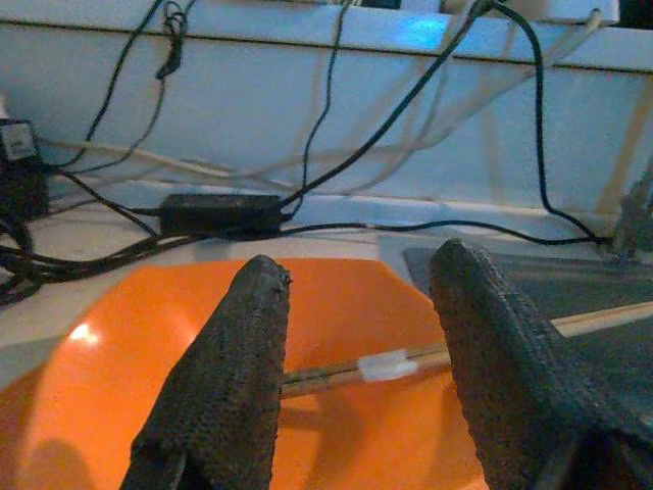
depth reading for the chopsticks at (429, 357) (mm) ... 196
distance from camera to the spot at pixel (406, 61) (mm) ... 427
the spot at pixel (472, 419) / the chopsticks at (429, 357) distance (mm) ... 121
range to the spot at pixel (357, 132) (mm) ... 457
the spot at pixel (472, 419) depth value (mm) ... 78
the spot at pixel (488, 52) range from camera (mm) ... 415
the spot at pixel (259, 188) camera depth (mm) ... 486
